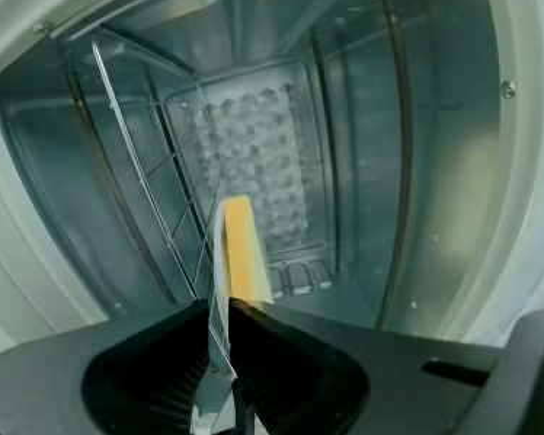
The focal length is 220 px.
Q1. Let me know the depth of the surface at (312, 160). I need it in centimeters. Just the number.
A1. 30.5

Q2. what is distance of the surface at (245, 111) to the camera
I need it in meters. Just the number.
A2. 0.264

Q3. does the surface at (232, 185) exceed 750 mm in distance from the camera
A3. No.

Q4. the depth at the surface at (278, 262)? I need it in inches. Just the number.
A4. 14.7

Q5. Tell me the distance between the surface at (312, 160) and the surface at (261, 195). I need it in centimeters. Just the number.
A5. 8.9

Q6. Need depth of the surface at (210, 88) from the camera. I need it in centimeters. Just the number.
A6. 23.9

